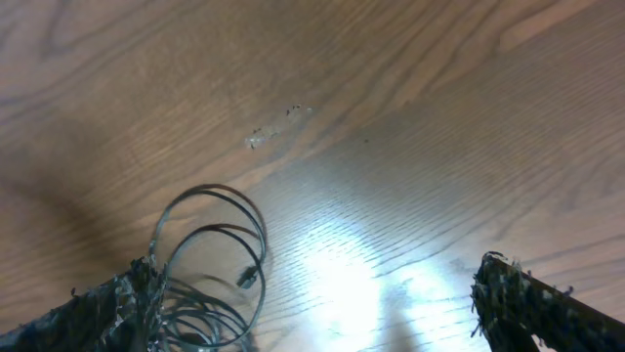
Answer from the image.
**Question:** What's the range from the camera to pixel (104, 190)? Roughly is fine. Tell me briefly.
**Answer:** Pixel (104, 190) lies at roughly 0.38 m from the camera.

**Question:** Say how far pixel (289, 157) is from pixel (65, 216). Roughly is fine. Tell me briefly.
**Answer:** Pixel (65, 216) lies at a distance from pixel (289, 157) of about 0.30 m.

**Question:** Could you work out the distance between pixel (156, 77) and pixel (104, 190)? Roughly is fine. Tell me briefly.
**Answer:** The direct distance between pixel (156, 77) and pixel (104, 190) works out to 0.16 m.

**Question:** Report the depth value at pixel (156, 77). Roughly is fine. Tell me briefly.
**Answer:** The depth of pixel (156, 77) is 0.34 m.

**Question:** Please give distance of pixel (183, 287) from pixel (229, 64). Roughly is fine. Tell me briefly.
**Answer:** The actual distance between pixel (183, 287) and pixel (229, 64) is close to 0.28 m.

